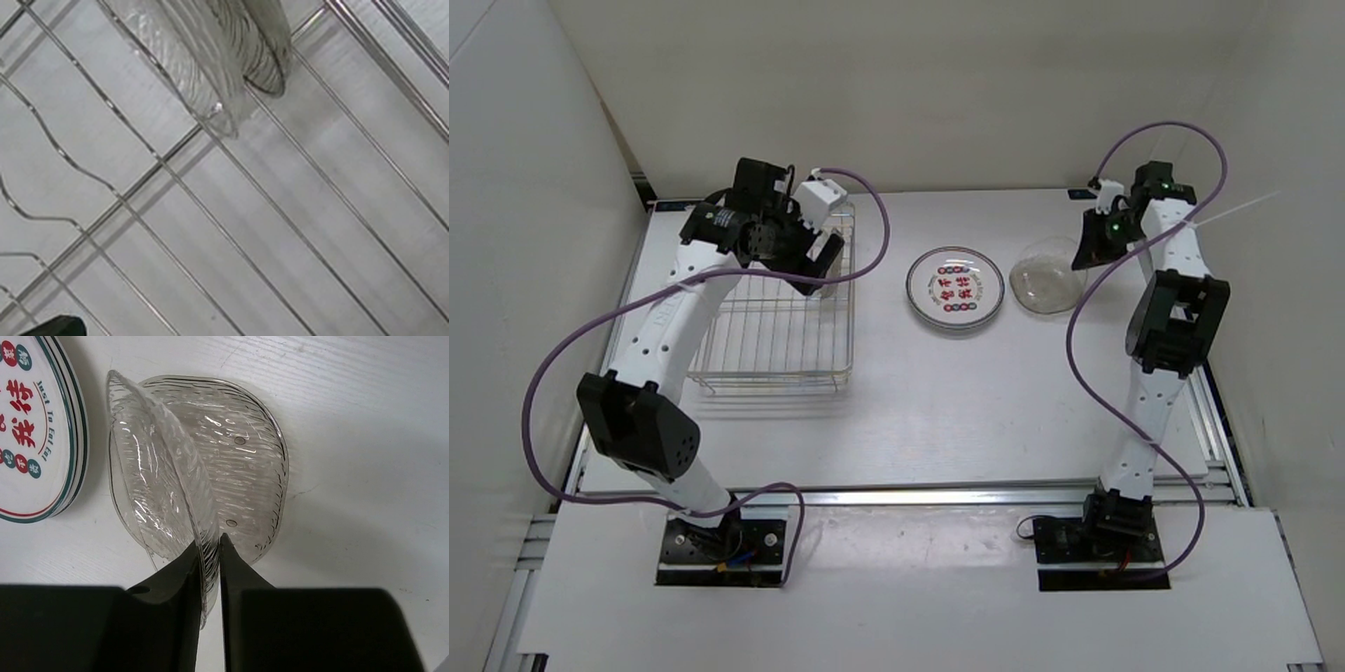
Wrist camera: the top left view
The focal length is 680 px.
### What's the spatial distance between the point at (11, 285) and the point at (427, 166)? [cm]
25 cm.

### What's the distance to the point at (427, 166) from the camera position? [cm]
35 cm.

### How far is the point at (444, 203) located from the point at (349, 139)? [cm]
6 cm.

### please estimate depth for the point at (11, 285)
[cm]
42 cm.

### depth of the point at (241, 258)
[cm]
38 cm.

### Estimate how far from the lens the point at (349, 139) is. [cm]
36 cm.

### What's the length of the vector from the point at (427, 111) to the point at (241, 258)? [cm]
13 cm.

### From where this photo was taken, how far away is the point at (182, 262)? [cm]
39 cm.

